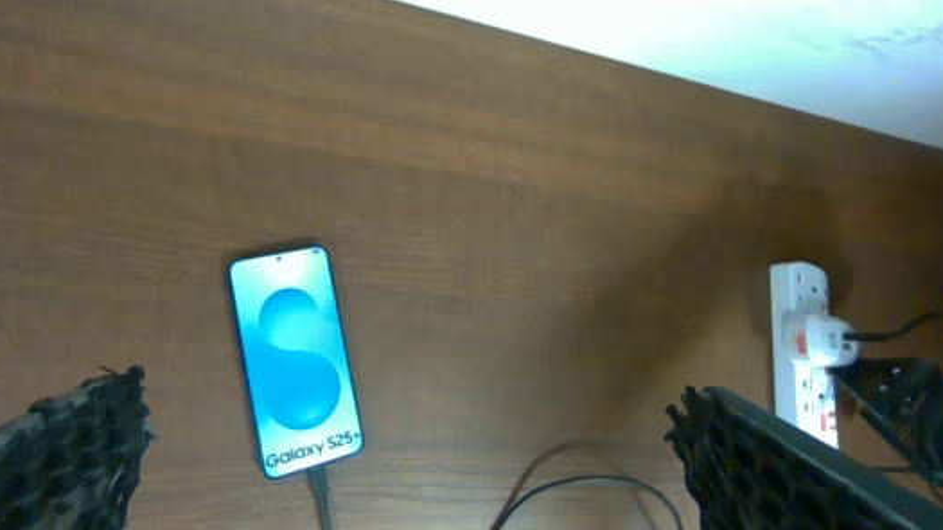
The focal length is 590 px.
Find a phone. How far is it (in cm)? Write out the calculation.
Location: (297, 362)
Opposite edges: (275, 254), (315, 465)
Size in the image = sqrt((315 - 275)**2 + (465 - 254)**2) = 215 px
Actual size ~ 15.7 cm
Distance = focal length * actual size / size in the image = 590 * 15.7 / 215 = 43.1 cm
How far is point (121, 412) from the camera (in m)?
0.091
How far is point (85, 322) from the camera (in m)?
0.389
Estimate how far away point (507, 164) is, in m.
0.537
